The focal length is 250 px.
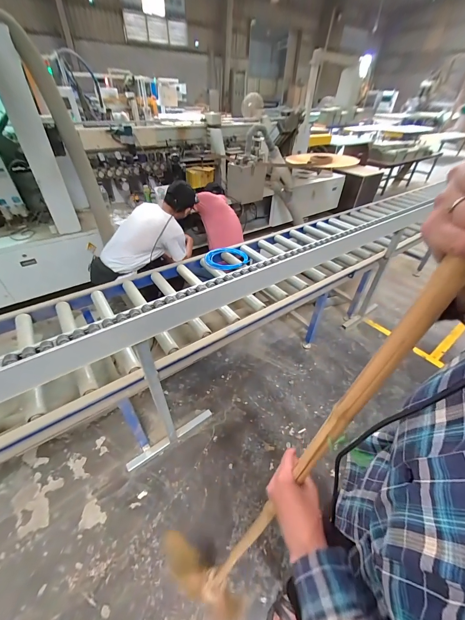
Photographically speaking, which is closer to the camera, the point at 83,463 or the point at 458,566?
the point at 458,566

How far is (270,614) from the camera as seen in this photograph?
3.000ft

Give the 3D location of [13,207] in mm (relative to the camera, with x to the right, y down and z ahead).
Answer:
(-1725, -802, 1951)

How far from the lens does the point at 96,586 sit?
0.96 m

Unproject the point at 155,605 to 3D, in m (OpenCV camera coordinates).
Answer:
(-0.288, 1.101, 0.925)

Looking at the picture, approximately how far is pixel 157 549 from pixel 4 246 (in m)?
2.07

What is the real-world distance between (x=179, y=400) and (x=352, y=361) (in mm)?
1234

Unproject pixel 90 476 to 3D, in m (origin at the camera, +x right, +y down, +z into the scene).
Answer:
(-0.706, 0.827, 1.231)

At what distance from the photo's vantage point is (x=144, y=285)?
1.50m

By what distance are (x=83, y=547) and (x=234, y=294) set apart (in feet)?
4.06

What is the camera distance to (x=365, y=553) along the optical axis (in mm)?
325

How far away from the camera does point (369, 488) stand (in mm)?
367

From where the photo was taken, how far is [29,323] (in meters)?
1.23

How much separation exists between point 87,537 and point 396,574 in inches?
54.56

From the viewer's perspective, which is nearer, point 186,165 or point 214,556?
point 214,556

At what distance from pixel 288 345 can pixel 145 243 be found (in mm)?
1255

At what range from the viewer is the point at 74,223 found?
6.397ft

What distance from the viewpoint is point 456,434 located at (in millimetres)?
203

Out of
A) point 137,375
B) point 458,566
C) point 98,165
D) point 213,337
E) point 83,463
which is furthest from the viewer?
point 98,165

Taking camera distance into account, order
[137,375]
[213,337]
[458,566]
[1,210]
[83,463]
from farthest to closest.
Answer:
[1,210] > [83,463] > [213,337] > [137,375] > [458,566]

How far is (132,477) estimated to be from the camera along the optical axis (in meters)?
1.23

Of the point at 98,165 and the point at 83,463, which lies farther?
the point at 98,165

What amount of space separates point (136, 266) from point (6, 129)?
4.949 feet
